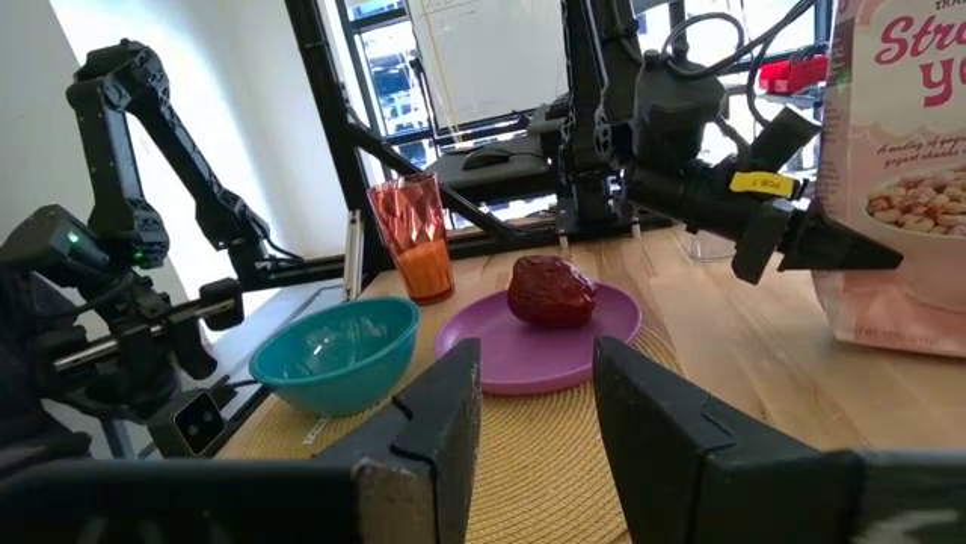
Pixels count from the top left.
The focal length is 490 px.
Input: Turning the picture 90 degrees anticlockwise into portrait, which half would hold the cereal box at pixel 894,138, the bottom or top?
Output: top
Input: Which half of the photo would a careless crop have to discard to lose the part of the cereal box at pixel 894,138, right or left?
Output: right
